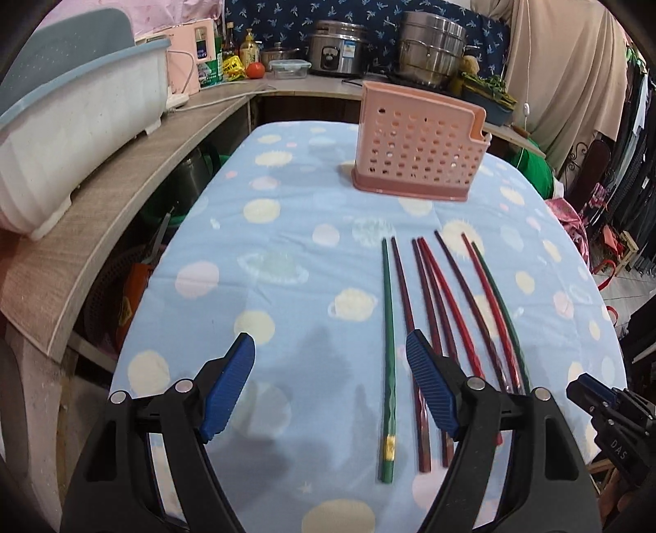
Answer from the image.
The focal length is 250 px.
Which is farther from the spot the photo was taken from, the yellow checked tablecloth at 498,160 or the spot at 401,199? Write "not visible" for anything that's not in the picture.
not visible
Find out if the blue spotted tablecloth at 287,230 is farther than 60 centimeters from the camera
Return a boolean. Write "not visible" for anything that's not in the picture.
False
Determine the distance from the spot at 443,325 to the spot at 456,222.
Approx. 16 centimeters
